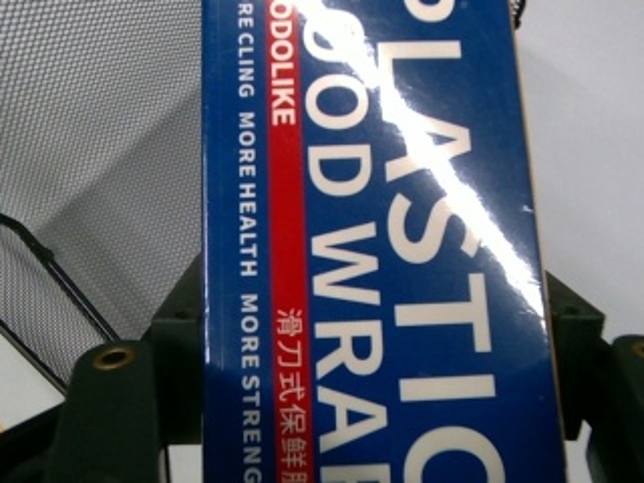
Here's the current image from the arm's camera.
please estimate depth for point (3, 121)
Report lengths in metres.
Point (3, 121) sits about 0.339 metres away.

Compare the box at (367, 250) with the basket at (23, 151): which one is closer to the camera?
The box.

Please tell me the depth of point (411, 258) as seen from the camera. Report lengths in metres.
I'd estimate 0.072 metres.

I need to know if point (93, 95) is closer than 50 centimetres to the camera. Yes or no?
Yes.

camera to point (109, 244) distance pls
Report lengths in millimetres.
300 millimetres from the camera.

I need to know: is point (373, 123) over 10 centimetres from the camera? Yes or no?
No.

